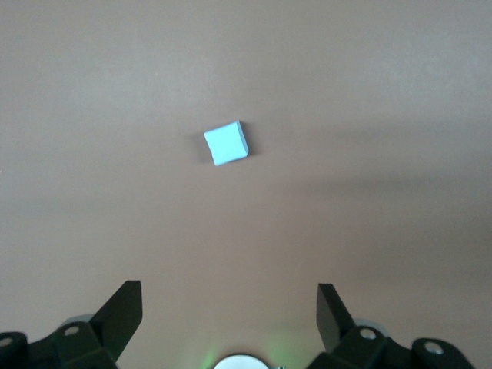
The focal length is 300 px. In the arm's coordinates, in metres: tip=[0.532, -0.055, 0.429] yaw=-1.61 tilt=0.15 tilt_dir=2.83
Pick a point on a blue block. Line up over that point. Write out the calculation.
Blue block: pixel (226, 141)
Spot straight below the gripper: (251, 169)
Offset right in the image ≈ -0.040 m
Offset up in the image ≈ 0.059 m
Image right, in the arm's axes = (cos(yaw), sin(yaw)) = (cos(-1.61), sin(-1.61)) = (-0.039, -0.999)
Image up, in the arm's axes = (-sin(yaw), cos(yaw)) = (0.999, -0.039)
Move = offset right × image right + offset up × image up = -0.040 × (-0.039, -0.999) + 0.059 × (0.999, -0.039) = (0.061, 0.038) m
Goal = tip + move = (0.532, -0.055) + (0.061, 0.038) = (0.593, -0.017) m
Distance to move = √(0.061² + 0.038²) = 0.072 m
Lined up before moving (within 0.02 m)? 0.072 ≥ 0.02, so no
